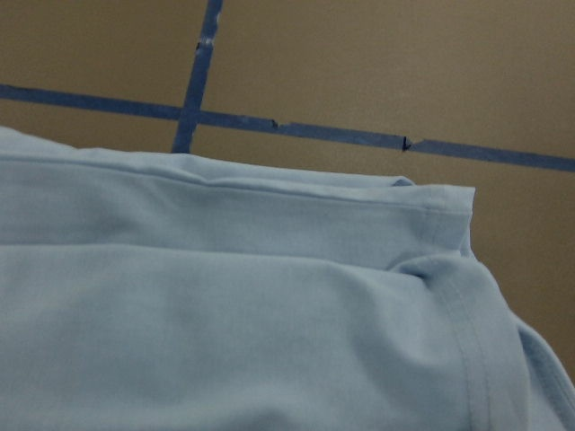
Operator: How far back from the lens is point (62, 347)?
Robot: Approximately 0.165 m
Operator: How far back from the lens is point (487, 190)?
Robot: Approximately 0.234 m
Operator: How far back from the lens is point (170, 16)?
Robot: Approximately 0.273 m
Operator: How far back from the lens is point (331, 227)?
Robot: Approximately 0.200 m
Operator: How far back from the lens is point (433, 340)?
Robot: Approximately 0.173 m
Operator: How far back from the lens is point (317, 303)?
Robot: Approximately 0.184 m
